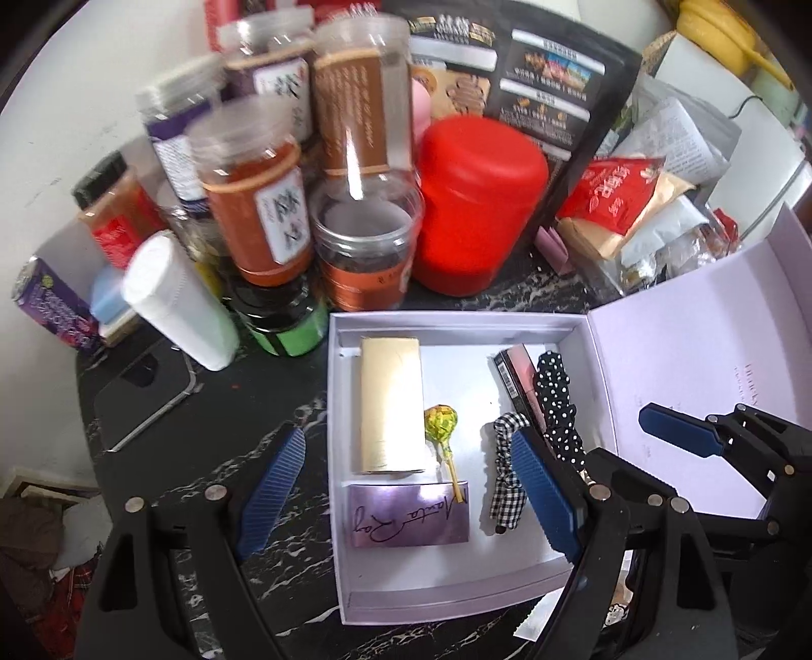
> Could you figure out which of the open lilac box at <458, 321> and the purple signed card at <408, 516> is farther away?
the open lilac box
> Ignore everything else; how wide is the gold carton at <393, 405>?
1.7 inches
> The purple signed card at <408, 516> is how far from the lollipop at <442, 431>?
2.7 inches
